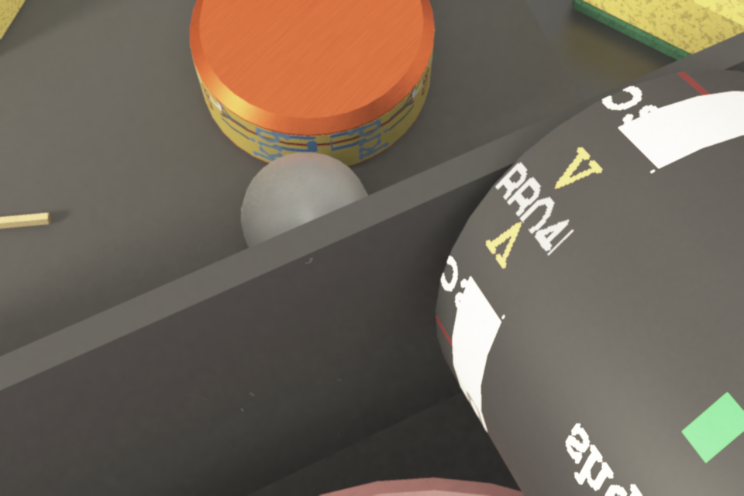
Operator: How much is the distance from the spot at [303, 58] to the spot at [482, 159] (cm)? Just the number.
Robot: 17.7
Operator: Going by depth from the camera, is the spot at [238, 136] the nearer one relative to the spot at [482, 159]? True or false?
Robot: false
Operator: Which has the lower depth value, the spot at [530, 287] or the spot at [303, 58]?
Robot: spot at [530, 287]
Operator: Give an estimate of the distance between the spot at [348, 175] and the spot at [251, 36]. Measure in cm. Just the number.
Robot: 6.3
